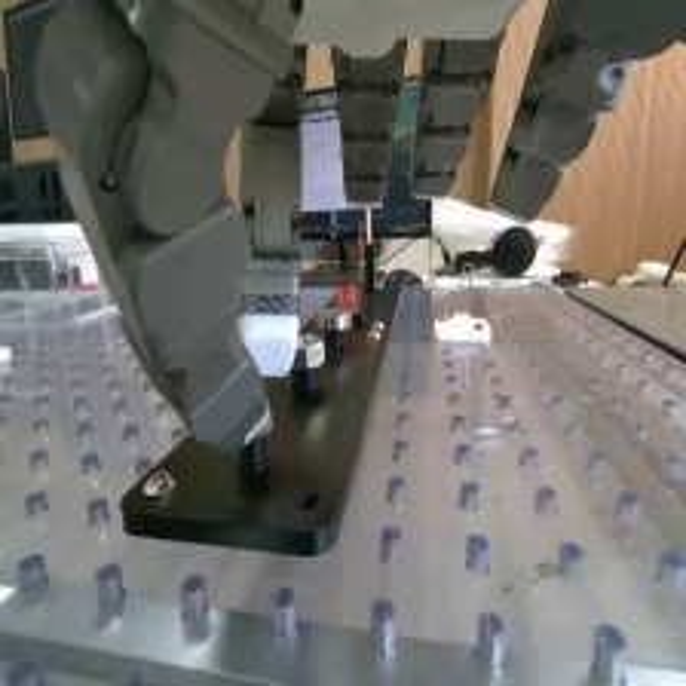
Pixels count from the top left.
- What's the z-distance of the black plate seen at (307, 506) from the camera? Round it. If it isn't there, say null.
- The distance between the lens and the black plate seen at (307, 506) is 0.13 metres.
